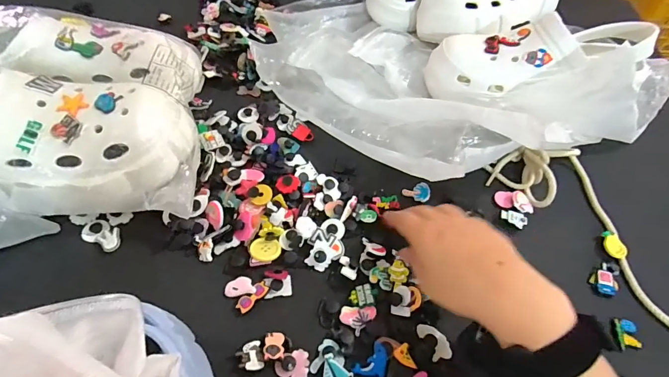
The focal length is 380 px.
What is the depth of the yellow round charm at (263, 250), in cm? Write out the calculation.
Edges: (248, 249), (281, 249)
Actual size ~ 3.2 cm
Apparent size = 281 - 248 = 33 px
Depth = focal length * actual size / apparent size = 380 * 3.2 / 33 = 36.8 cm
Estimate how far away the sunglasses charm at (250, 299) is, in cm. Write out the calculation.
Edges: (236, 309), (266, 281)
Actual size ~ 3.7 cm
Apparent size = sqrt((266 - 236)**2 + (309 - 281)**2) = 41 px
Depth = focal length * actual size / apparent size = 380 * 3.7 / 41 = 34.3 cm
